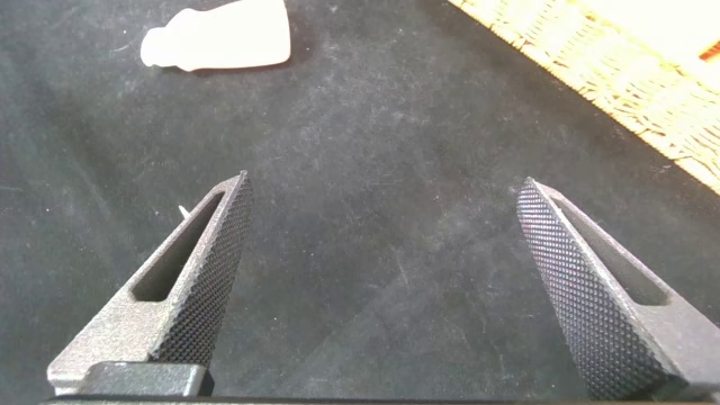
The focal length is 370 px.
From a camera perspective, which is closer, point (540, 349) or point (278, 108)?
point (540, 349)

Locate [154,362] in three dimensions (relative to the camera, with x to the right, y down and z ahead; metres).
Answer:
(-0.040, 0.031, 0.071)

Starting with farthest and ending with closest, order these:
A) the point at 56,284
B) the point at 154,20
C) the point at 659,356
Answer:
the point at 154,20 > the point at 56,284 > the point at 659,356

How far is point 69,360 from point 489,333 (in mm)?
220

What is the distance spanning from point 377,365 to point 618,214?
0.194 meters

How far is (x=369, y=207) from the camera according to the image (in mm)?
261

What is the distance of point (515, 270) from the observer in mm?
242

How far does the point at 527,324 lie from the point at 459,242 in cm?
6.6

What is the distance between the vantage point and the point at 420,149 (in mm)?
271

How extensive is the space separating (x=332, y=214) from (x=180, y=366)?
0.638 feet

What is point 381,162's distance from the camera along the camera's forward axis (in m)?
0.270

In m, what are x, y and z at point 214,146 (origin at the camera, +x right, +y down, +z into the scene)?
(-0.111, -0.046, 0.283)

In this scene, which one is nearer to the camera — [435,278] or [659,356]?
[659,356]

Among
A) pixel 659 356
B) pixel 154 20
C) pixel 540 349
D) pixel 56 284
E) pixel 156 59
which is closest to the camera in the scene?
pixel 659 356

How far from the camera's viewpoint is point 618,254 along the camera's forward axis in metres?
0.093

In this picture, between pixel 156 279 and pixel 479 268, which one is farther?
pixel 479 268

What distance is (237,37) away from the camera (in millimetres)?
282

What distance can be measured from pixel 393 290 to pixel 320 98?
0.158 metres

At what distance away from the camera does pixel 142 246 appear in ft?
0.858

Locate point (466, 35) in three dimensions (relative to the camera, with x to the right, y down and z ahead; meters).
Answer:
(0.089, -0.140, 0.298)

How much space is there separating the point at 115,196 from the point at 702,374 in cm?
32.5

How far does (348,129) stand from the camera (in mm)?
280

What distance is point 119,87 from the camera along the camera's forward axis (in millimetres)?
305
